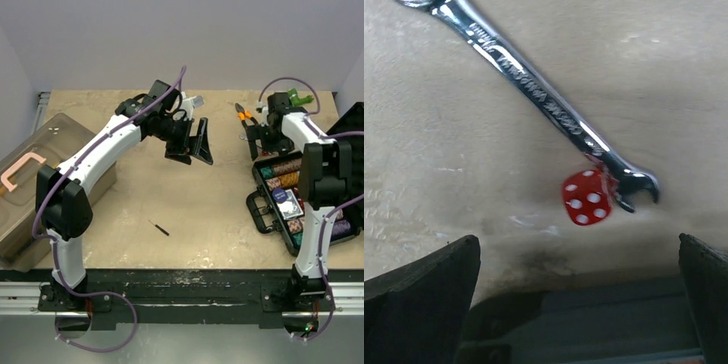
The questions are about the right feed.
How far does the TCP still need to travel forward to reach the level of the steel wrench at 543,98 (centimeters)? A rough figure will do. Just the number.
3

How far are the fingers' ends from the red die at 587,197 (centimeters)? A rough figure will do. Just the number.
3

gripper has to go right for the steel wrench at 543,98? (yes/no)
no

